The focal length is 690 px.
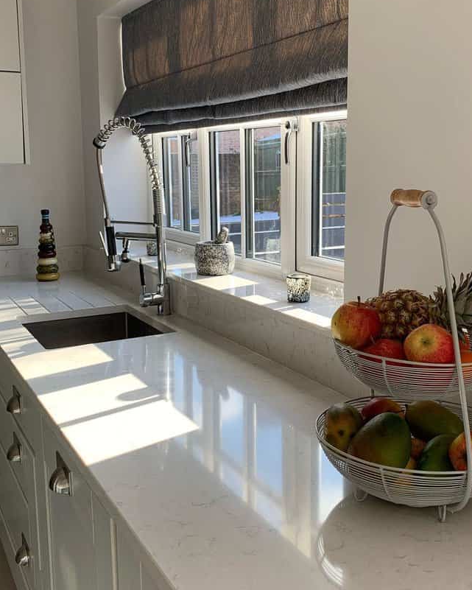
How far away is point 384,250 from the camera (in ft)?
3.79

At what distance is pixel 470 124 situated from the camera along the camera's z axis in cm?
121

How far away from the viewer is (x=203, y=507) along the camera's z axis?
1.10 meters

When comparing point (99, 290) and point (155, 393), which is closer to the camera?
point (155, 393)

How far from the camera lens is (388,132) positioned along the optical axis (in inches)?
55.2

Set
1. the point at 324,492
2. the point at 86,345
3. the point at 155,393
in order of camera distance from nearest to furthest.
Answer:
the point at 324,492, the point at 155,393, the point at 86,345

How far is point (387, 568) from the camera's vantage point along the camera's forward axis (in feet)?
3.06

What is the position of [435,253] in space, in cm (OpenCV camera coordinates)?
(38, -8, 133)

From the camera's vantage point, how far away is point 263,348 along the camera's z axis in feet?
6.30

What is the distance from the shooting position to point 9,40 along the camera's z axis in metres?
2.82

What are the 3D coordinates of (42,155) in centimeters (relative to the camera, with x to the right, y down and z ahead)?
(-91, -66, 328)

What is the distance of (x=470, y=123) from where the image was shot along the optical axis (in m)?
1.21

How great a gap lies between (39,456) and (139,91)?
1.70 meters

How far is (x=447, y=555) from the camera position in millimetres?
958

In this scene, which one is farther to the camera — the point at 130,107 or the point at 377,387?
the point at 130,107

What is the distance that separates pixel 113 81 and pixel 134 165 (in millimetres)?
380

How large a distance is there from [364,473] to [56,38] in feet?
9.27

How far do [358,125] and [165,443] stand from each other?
775 millimetres

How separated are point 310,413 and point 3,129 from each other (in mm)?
1984

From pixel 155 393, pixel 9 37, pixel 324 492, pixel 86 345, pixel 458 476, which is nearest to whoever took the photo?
pixel 458 476

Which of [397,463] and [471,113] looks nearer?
[397,463]

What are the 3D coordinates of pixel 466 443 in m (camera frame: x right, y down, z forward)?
(0.32, 0.20, 0.95)

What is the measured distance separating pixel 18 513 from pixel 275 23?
162 centimetres
